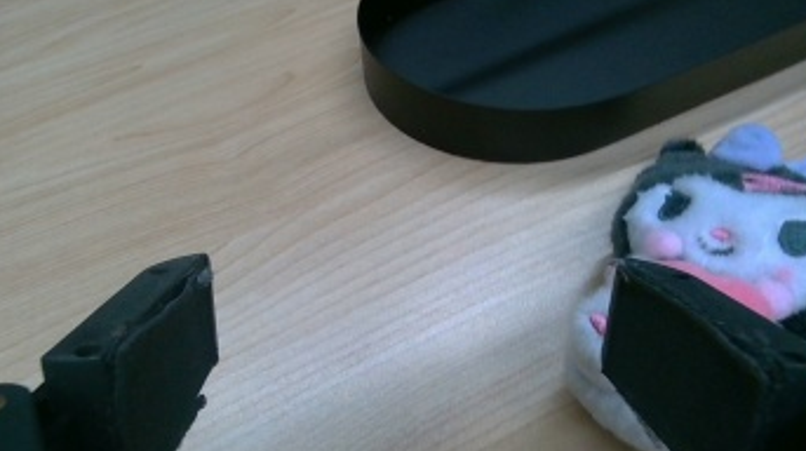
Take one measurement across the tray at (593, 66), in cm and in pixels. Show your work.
True span ≈ 19.6 cm
Opposite edges: (365, 66), (786, 66)
Apparent span = 786 − 365 = 421 px
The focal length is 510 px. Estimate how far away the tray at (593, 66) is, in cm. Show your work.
Distance = focal length × true span / apparent span = 510 × 19.6 / 421 = 23.7 cm
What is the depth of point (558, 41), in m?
0.273
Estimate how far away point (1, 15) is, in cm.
36.1
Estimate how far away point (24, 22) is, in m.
0.352
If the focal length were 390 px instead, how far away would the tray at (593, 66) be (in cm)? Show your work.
Distance = focal length × true span / apparent span = 390 × 19.6 / 421 = 18.2 cm
